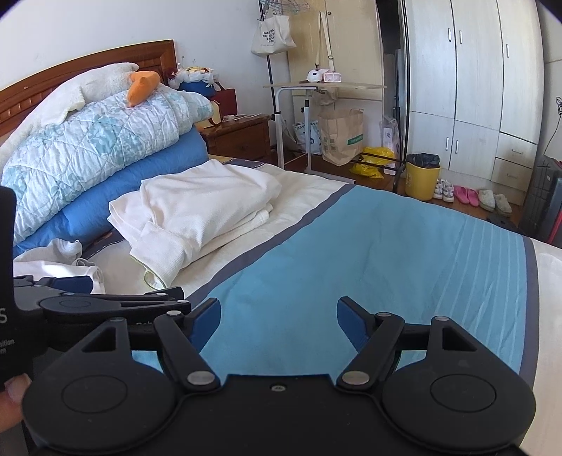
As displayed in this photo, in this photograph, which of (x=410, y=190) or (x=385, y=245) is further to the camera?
(x=410, y=190)

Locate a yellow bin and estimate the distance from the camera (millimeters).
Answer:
(422,179), 1311 millimeters

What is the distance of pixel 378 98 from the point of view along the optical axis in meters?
1.531

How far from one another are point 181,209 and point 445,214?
1.924 feet

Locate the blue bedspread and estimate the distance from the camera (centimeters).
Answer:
(369, 267), 43.1 centimeters

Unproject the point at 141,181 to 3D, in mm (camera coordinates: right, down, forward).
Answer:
(-364, -171, 615)

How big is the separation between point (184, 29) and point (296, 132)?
99.4cm

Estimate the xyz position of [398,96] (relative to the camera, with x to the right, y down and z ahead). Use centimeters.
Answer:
(82.6, -102.2, 144.0)

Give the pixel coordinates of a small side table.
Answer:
[323,88]

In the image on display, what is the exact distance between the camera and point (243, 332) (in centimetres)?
35.2

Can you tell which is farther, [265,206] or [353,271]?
[265,206]

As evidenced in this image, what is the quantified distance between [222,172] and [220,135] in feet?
1.963

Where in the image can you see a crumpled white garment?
(60,263)

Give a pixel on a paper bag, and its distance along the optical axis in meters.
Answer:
(341,140), 1.450 meters

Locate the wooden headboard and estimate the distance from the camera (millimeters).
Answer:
(88, 67), 701 millimeters

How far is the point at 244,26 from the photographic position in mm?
1293

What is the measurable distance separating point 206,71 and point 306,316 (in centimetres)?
120.6

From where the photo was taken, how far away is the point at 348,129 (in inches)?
56.83

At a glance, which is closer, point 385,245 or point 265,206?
point 385,245

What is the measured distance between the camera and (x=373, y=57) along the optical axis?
1.370 metres

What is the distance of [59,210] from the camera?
0.472 metres

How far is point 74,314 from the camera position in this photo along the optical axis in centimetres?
9.5

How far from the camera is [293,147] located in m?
1.744
